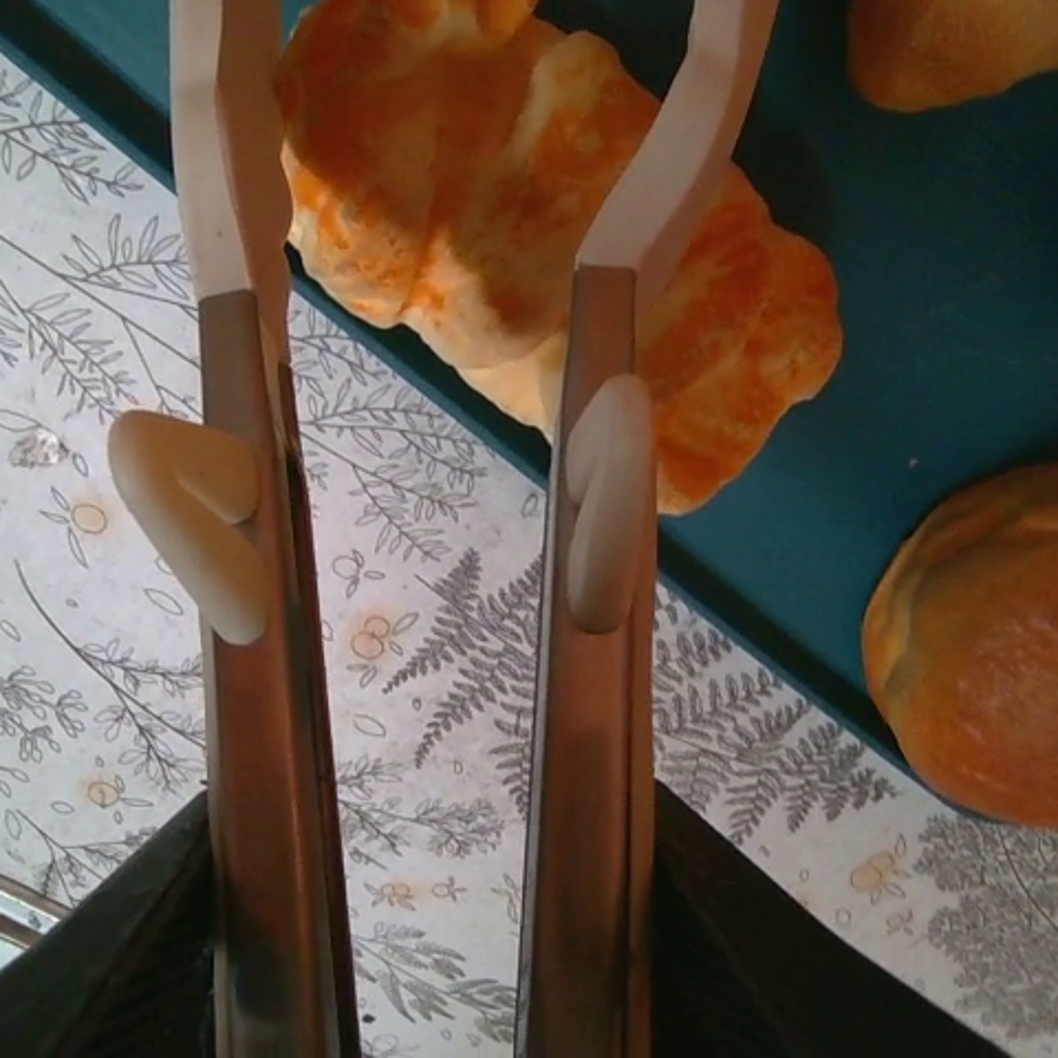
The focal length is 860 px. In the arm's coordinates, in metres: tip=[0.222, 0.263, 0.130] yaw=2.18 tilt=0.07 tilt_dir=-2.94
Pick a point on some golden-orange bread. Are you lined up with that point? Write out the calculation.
Golden-orange bread: at (988, 622)
Going straight down, the gripper lands at: (407, 470)
Offset right in the picture ≈ 0.123 m
Offset up in the picture ≈ -0.023 m
Picture right, in the arm's axes = (cos(yaw), sin(yaw)) = (cos(2.18), sin(2.18)) = (-0.572, 0.820)
Picture up, in the arm's axes = (-sin(yaw), cos(yaw)) = (-0.820, -0.572)
Move = offset right × picture right + offset up × picture up = 0.123 × (-0.572, 0.820) + (-0.023) × (-0.820, -0.572) = (-0.051, 0.114) m
New position = tip + move = (0.222, 0.263) + (-0.051, 0.114) = (0.171, 0.377) m
Length of the move = √((-0.051)² + 0.114²) = 0.125 m
Lined up (within 0.02 m)? 0.125 ≥ 0.02, so no
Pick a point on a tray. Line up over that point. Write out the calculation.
Tray: at (968, 375)
Going straight down, the gripper lands at: (407, 470)
Offset right in the picture ≈ 0.129 m
Offset up in the picture ≈ 0.022 m
Picture right, in the arm's axes = (cos(yaw), sin(yaw)) = (cos(2.18), sin(2.18)) = (-0.572, 0.820)
Picture up, in the arm's axes = (-sin(yaw), cos(yaw)) = (-0.820, -0.572)
Move = offset right × picture right + offset up × picture up = 0.129 × (-0.572, 0.820) + 0.022 × (-0.820, -0.572) = (-0.092, 0.093) m
New position = tip + move = (0.222, 0.263) + (-0.092, 0.093) = (0.130, 0.356) m
Length of the move = √((-0.092)² + 0.093²) = 0.131 m
Lined up before moving (within 0.02 m)? 0.131 ≥ 0.02, so no
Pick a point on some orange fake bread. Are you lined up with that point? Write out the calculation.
Orange fake bread: at (920, 54)
Going straight down, the gripper lands at: (407, 470)
Offset right in the picture ≈ 0.086 m
Offset up in the picture ≈ 0.084 m
Picture right, in the arm's axes = (cos(yaw), sin(yaw)) = (cos(2.18), sin(2.18)) = (-0.572, 0.820)
Picture up, in the arm's axes = (-sin(yaw), cos(yaw)) = (-0.820, -0.572)
Move = offset right × picture right + offset up × picture up = 0.086 × (-0.572, 0.820) + 0.084 × (-0.820, -0.572) = (-0.118, 0.022) m
New position = tip + move = (0.222, 0.263) + (-0.118, 0.022) = (0.104, 0.285) m
Length of the move = √((-0.118)² + 0.022²) = 0.120 m
Lined up (within 0.02 m)? 0.120 ≥ 0.02, so no
